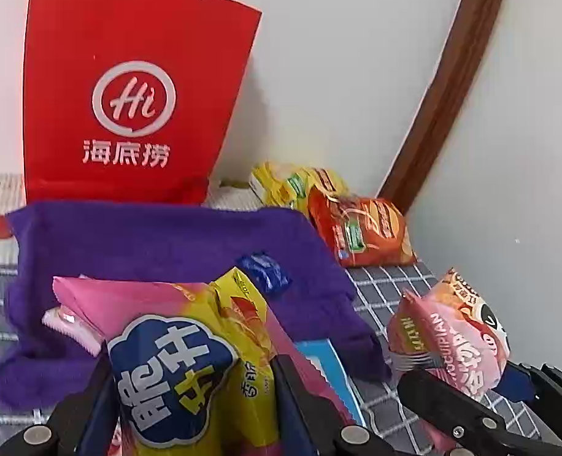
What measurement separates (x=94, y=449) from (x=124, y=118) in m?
0.348

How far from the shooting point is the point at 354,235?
1.690 feet

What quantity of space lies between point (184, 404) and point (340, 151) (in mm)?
661

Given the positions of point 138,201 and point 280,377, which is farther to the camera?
point 138,201

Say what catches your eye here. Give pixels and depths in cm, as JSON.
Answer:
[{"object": "yellow bag", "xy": [196, 412], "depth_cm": 8.9}]

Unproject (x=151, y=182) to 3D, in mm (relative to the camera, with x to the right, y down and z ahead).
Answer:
(-148, -55, 416)

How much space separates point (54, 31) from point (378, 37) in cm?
50.6

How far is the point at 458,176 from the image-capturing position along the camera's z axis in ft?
2.321

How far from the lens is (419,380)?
5.76 inches

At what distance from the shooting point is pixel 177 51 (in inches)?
13.01

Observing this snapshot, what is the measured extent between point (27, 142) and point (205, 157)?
201 mm

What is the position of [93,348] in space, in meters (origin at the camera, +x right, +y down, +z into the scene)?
(-0.146, 0.095, 0.260)

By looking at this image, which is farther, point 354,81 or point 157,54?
point 354,81

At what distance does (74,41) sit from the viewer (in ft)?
0.906

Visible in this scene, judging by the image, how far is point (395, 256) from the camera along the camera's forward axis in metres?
0.563

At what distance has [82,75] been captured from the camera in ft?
0.990

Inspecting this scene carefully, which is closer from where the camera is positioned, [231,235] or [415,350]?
[415,350]

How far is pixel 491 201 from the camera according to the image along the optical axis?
0.647 m
